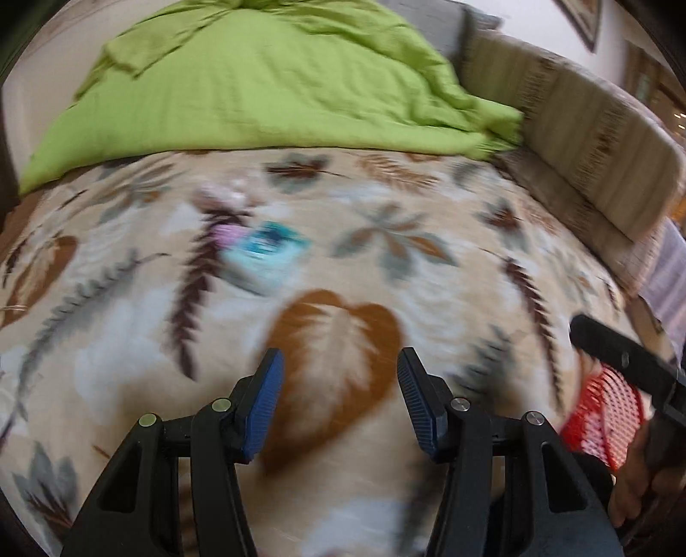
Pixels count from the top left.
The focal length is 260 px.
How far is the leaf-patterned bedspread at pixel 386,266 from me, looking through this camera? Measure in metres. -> 0.277m
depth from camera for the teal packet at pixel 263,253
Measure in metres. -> 0.229m
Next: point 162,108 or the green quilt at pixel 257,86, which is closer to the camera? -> point 162,108
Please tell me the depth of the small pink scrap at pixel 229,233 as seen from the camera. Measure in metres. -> 0.234m
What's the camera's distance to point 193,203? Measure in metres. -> 0.256m
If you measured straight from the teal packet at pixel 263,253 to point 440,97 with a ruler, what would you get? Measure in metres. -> 0.668m
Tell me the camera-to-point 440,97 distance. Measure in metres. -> 0.546m
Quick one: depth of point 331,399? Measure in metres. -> 0.174m
